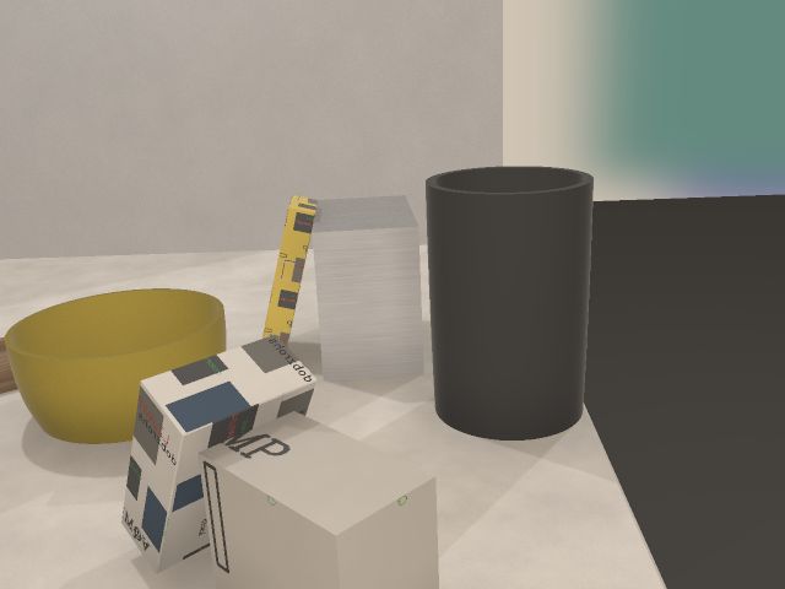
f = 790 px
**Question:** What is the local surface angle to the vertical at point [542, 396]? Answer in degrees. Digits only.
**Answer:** 1

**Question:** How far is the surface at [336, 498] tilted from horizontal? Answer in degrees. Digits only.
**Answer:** 0

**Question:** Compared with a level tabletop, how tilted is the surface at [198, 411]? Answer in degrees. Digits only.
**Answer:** 27

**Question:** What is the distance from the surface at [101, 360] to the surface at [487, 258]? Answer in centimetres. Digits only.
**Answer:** 21.2

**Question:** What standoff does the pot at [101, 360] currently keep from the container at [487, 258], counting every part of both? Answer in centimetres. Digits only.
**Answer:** 12.7

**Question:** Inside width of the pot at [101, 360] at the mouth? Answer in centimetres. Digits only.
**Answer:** 12.1

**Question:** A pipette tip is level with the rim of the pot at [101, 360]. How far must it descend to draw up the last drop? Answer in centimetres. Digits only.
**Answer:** 5.0

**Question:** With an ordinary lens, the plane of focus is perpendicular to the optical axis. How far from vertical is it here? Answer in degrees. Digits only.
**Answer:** 18

